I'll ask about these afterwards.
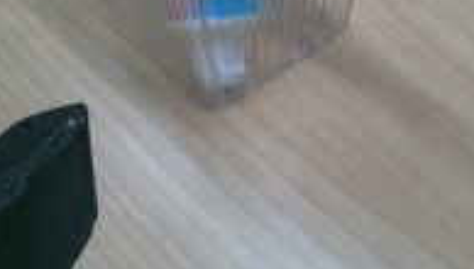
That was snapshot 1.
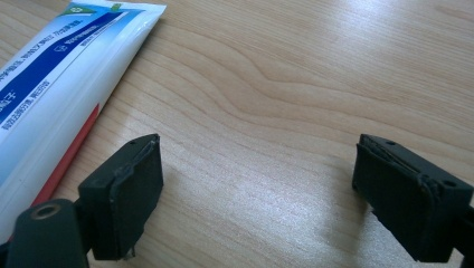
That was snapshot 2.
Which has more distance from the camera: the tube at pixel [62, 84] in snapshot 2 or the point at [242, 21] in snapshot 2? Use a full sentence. Of the point at [242, 21] in snapshot 2 and the tube at pixel [62, 84] in snapshot 2, the one farther from the camera is the point at [242, 21] in snapshot 2.
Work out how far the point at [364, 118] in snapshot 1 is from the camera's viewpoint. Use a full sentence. Seen from the camera, the point at [364, 118] in snapshot 1 lies at a depth of 21.3 cm.
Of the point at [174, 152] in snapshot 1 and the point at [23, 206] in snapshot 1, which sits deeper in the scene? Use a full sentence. In terms of distance to the camera, between the point at [174, 152] in snapshot 1 and the point at [23, 206] in snapshot 1 the larger belongs to the point at [174, 152] in snapshot 1.
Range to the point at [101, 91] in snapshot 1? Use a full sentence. Seen from the camera, the point at [101, 91] in snapshot 1 lies at a depth of 23.0 cm.
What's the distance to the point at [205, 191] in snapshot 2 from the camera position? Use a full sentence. From where the picture was taken, the point at [205, 191] in snapshot 2 is about 10.2 cm away.
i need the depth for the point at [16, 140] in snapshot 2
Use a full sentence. The camera depth at the point at [16, 140] in snapshot 2 is 8.3 cm.
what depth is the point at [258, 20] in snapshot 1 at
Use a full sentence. The z-distance from the camera to the point at [258, 20] in snapshot 1 is 19.1 cm.
